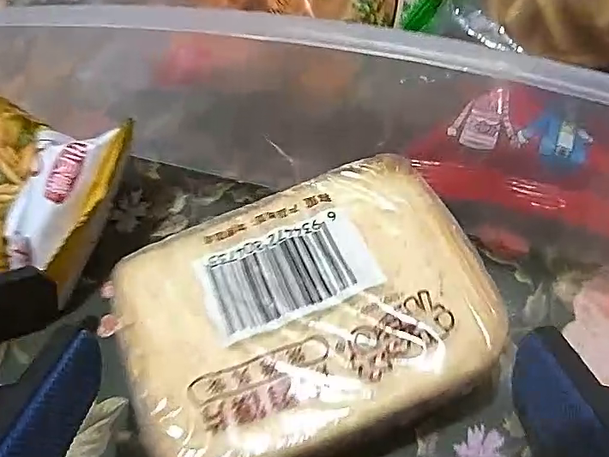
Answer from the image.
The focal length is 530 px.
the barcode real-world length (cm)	3.0
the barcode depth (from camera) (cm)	9.1
